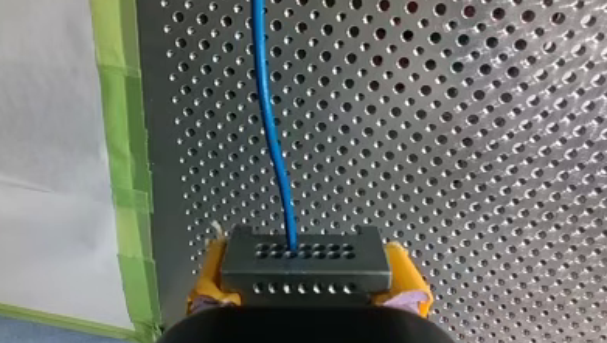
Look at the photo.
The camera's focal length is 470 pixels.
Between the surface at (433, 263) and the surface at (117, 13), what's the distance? 359 mm
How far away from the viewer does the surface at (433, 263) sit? 451 mm
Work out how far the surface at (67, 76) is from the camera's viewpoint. 429 mm
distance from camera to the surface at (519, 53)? 348 mm
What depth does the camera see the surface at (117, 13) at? 387 mm
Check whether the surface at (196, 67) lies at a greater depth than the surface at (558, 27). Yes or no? yes
